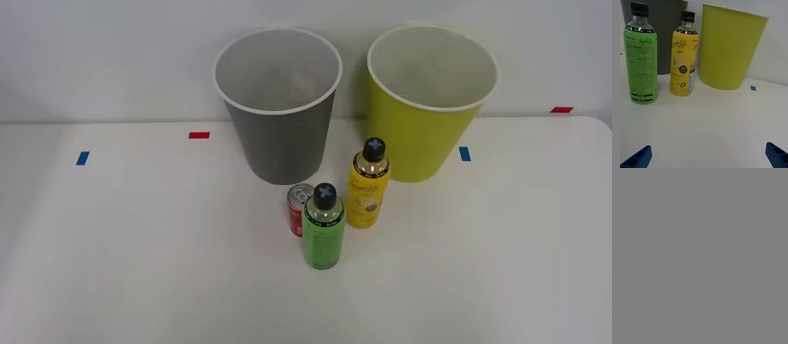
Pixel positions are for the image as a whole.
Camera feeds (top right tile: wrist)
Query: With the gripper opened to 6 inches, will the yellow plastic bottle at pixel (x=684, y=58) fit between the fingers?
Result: Yes.
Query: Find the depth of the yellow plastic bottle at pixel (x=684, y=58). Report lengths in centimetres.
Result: 37
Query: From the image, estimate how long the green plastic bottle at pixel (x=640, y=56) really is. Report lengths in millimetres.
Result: 205
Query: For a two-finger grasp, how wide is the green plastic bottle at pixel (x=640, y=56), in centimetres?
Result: 6
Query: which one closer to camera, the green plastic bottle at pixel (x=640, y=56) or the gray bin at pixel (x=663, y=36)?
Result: green plastic bottle
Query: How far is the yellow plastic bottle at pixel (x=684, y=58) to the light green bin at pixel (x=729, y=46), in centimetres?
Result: 14
